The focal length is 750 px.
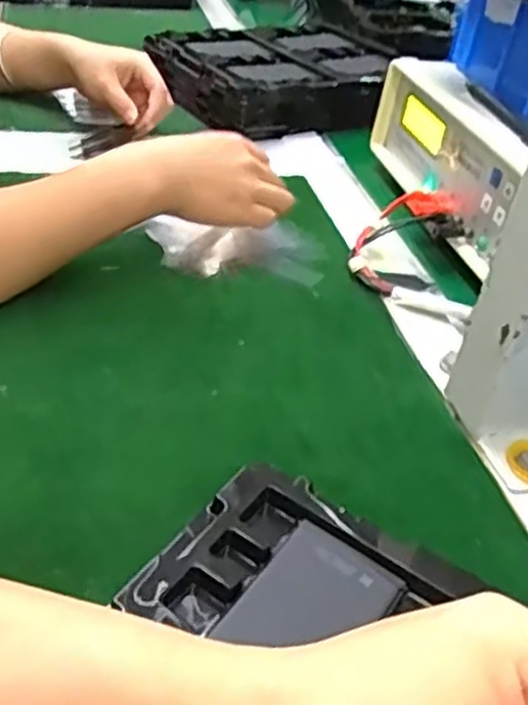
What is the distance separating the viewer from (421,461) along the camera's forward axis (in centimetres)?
43.7

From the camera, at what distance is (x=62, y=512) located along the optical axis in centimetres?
36.2

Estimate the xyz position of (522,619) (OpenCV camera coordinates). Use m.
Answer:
(0.069, 0.073, 0.215)

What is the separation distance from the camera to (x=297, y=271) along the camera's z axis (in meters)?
0.572

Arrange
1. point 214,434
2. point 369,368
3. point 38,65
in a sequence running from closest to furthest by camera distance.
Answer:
1. point 214,434
2. point 369,368
3. point 38,65

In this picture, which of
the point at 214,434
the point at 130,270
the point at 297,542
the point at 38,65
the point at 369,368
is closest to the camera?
the point at 297,542

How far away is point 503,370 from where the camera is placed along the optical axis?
1.390 feet

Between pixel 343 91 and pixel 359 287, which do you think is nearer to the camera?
pixel 359 287

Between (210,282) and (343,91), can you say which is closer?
(210,282)

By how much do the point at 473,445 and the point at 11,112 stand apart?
0.567 m

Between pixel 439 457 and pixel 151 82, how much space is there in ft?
1.459

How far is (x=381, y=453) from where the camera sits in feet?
1.439

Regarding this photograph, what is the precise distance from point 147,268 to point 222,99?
0.285 meters

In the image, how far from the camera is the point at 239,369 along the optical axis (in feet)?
1.584

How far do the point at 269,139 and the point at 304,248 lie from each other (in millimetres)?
215

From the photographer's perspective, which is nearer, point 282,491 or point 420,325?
point 282,491

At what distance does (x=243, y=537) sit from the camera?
0.355 meters

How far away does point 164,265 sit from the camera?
55.5 centimetres

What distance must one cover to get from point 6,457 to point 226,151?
0.910 ft

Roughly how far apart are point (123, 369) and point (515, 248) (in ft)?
0.771

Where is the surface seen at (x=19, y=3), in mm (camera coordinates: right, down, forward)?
(-357, -510, 1059)

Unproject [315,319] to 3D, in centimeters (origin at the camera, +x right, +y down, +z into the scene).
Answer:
(3.4, -2.3, 52.7)

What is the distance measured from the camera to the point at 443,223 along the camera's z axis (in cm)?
58.9
